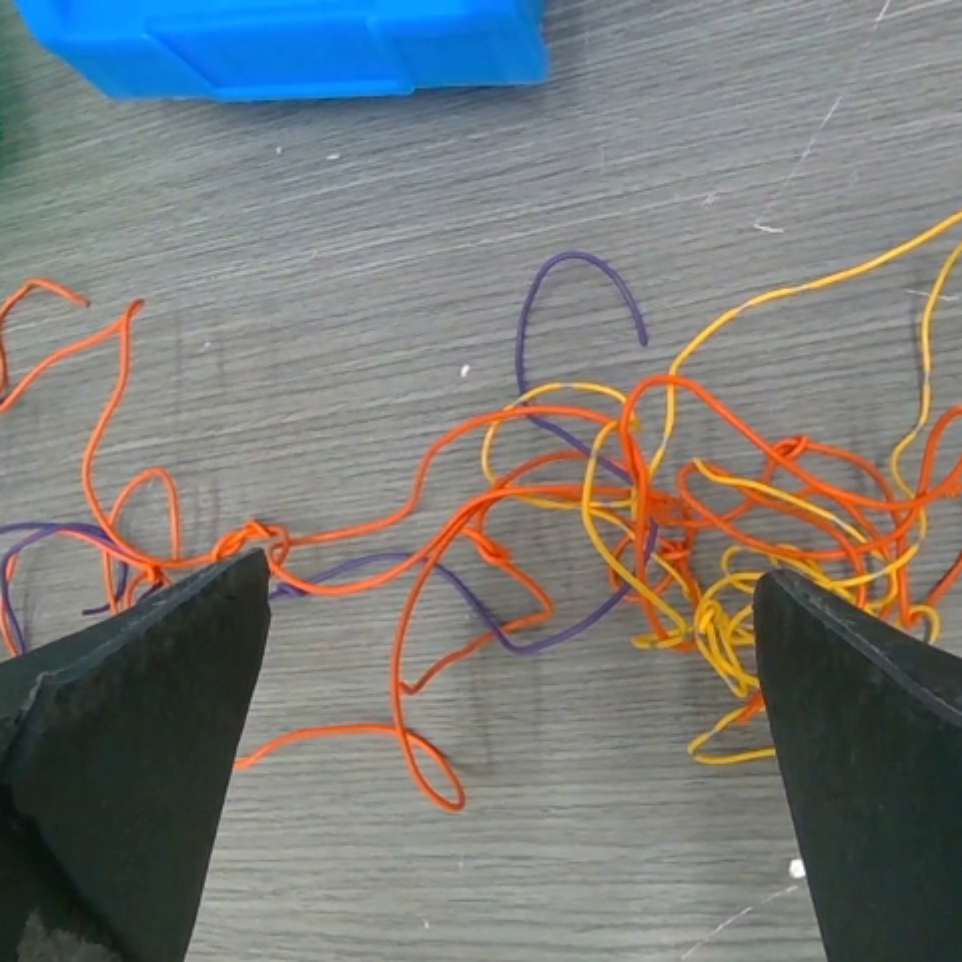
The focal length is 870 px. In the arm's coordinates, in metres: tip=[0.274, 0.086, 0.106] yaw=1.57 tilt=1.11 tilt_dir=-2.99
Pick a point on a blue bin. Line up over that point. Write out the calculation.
Blue bin: at (155, 49)
Going straight down, the gripper lands at: (616, 613)
Error right in the image ~ -0.123 m
Error up in the image ~ 0.163 m
Image right, in the arm's axes = (cos(yaw), sin(yaw)) = (cos(1.57), sin(1.57)) = (0.001, 1.000)
Image up, in the arm's axes = (-sin(yaw), cos(yaw)) = (-1.000, 0.001)
Move = error right * image right + error up * image up = -0.123 * (0.001, 1.000) + 0.163 * (-1.000, 0.001) = (-0.163, -0.123) m
Target = tip + move = (0.274, 0.086) + (-0.163, -0.123) = (0.111, -0.037) m
Distance to move = sqrt((-0.163)**2 + (-0.123)**2) = 0.204 m
Lined up already (within 0.02 m)? 0.204 >= 0.02, so no
